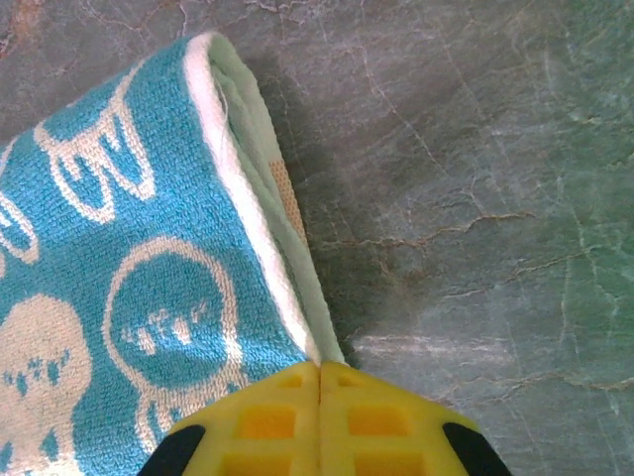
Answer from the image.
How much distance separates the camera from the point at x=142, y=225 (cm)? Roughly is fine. 11cm.
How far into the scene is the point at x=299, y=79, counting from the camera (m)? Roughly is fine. 0.11m.
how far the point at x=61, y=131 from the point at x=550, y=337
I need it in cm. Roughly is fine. 15cm.
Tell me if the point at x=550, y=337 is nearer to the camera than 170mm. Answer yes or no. Yes.
